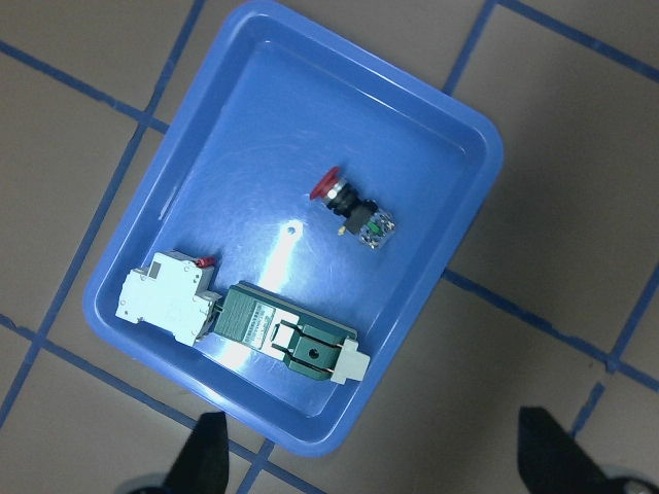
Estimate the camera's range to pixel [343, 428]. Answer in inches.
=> ~16.1 inches.
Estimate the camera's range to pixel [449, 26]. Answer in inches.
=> ~16.3 inches.
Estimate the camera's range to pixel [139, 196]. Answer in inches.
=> ~15.6 inches.
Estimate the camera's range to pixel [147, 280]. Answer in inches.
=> ~15.5 inches.
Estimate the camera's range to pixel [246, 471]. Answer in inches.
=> ~17.4 inches.
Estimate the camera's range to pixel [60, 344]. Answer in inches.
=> ~17.3 inches.
